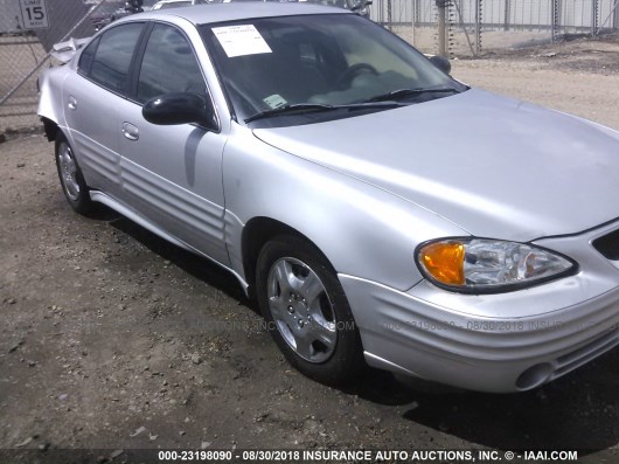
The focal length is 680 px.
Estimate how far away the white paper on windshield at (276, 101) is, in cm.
347.5
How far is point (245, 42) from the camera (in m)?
3.768
